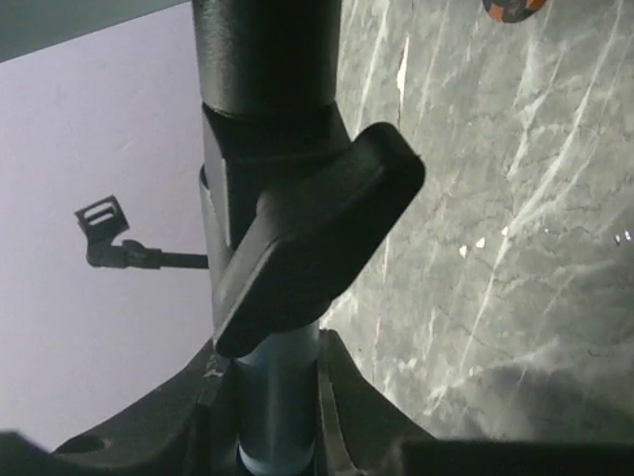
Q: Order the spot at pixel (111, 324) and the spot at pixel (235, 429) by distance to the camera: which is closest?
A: the spot at pixel (235, 429)
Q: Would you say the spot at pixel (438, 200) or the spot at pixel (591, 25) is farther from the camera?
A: the spot at pixel (438, 200)
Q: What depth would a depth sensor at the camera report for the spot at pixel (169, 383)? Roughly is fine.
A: 4 in
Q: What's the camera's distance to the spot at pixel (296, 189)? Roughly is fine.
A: 3 in
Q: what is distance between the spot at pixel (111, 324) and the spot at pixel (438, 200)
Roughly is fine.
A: 26 in
